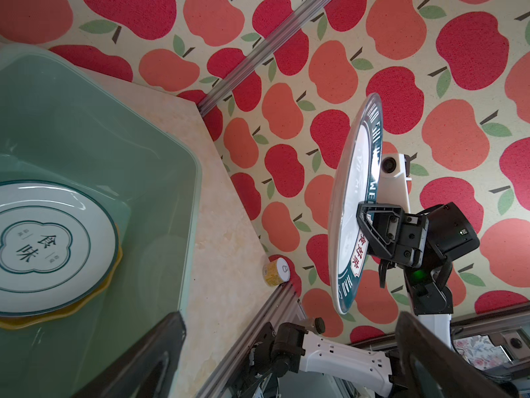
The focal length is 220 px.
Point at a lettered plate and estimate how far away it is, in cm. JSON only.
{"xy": [47, 242], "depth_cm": 32.4}
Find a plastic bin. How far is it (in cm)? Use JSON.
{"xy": [56, 130], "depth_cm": 33.5}
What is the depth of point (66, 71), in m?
0.285
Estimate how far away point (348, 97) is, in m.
0.707
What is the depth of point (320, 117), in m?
0.746
